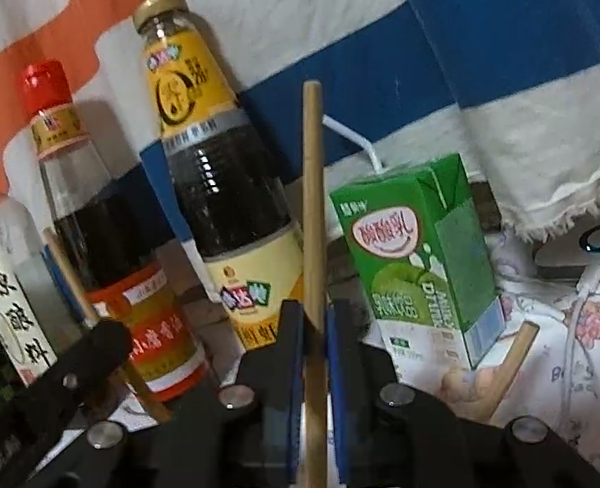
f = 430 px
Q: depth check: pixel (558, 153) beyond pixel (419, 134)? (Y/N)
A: N
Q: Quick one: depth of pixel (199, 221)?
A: 22.2 centimetres
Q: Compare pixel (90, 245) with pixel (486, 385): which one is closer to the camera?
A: pixel (486, 385)
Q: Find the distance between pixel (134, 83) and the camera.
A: 23.4 centimetres
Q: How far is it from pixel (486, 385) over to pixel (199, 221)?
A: 17.8 centimetres
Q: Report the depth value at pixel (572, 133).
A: 13.0 centimetres
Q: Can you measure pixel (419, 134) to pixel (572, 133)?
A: 11.8 centimetres
